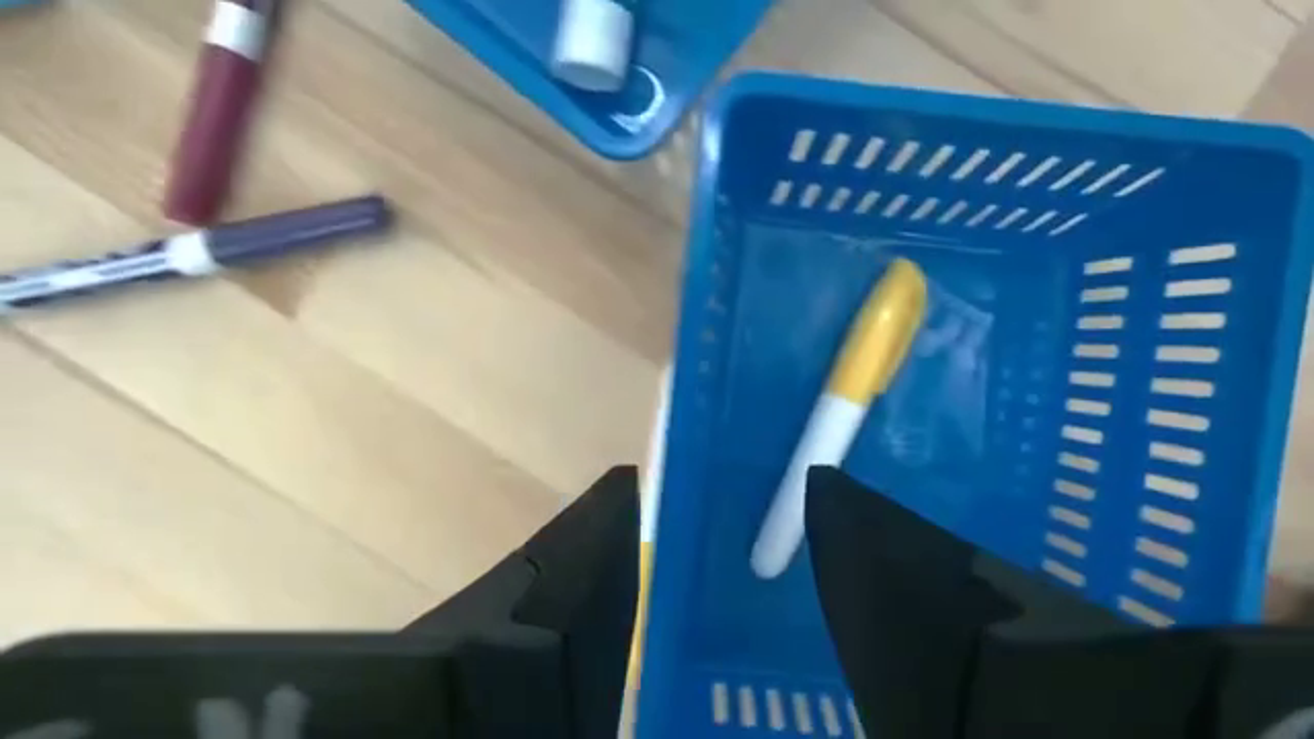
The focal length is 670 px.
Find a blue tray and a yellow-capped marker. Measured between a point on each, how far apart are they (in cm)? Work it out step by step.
Blue tray: at (690, 33), depth ≈ 17.6 cm
Yellow-capped marker: at (877, 341), depth ≈ 16.5 cm
Offset in the image plane ≈ 9.4 cm
Depth offset = 17.6 - 16.5 = 1.1 cm
Total distance = √(offset in the image plane² + depth offset²) = √(9.4² + 1.1²) = 9.5 cm
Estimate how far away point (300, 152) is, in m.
0.184
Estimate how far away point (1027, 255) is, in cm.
17.3
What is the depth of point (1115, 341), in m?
0.157
